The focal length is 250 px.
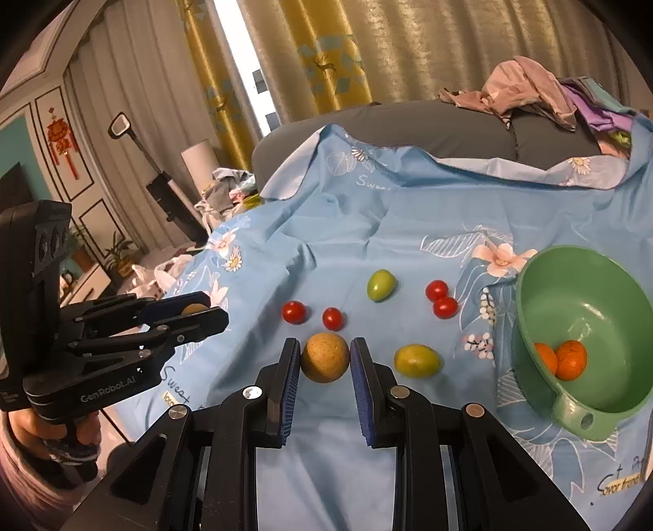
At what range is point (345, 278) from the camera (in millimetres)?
376

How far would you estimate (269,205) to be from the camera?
66.5 cm

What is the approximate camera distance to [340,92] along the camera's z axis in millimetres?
821

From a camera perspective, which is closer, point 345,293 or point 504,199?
point 345,293

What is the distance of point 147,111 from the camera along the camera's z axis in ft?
3.263

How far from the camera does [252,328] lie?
0.309 meters

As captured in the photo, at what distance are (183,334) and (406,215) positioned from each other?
1.413 feet

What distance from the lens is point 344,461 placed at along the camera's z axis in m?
0.177

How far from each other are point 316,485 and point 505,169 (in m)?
0.650

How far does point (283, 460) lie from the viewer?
18.1 centimetres

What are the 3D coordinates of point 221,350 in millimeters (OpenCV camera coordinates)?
(-149, 100, 329)

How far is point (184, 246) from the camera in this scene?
170.0 centimetres

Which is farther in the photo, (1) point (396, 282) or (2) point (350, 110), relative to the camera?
(2) point (350, 110)

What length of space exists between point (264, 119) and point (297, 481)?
1321 millimetres

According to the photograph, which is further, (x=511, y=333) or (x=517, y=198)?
(x=517, y=198)

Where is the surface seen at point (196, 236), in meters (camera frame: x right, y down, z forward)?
(-0.791, -0.271, 1.387)

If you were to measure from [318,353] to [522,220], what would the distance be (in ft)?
1.471

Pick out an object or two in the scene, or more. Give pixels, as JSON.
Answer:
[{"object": "bowl", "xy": [530, 327]}]
